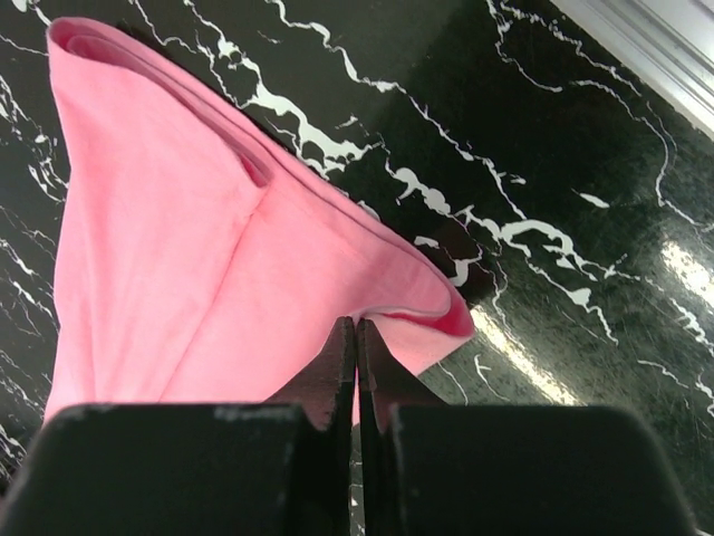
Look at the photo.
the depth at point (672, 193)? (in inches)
6 in

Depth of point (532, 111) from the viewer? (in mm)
159 mm

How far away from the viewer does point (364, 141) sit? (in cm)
19 cm

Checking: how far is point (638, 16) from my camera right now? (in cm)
14 cm

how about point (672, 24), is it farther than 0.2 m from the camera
no

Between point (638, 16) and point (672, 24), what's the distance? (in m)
0.01 m

